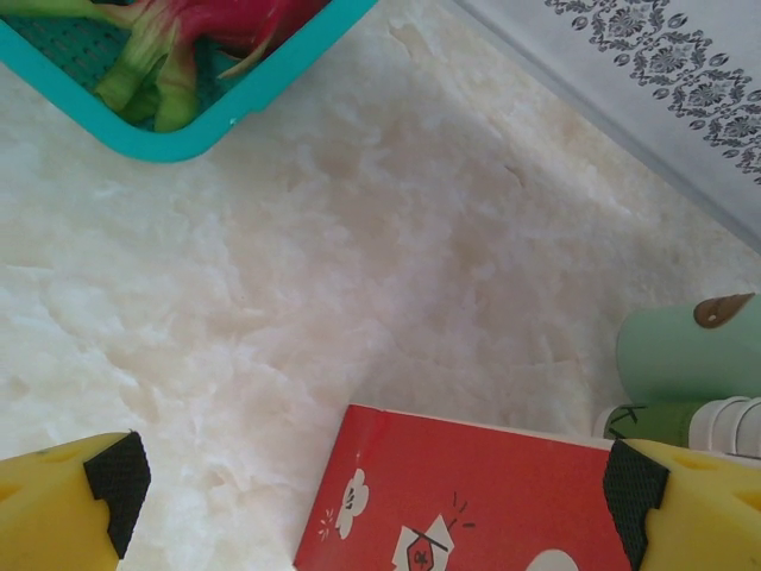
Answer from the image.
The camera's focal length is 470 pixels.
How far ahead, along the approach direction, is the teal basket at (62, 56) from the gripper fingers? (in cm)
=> approximately 25.3 cm
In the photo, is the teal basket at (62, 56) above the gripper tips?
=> yes
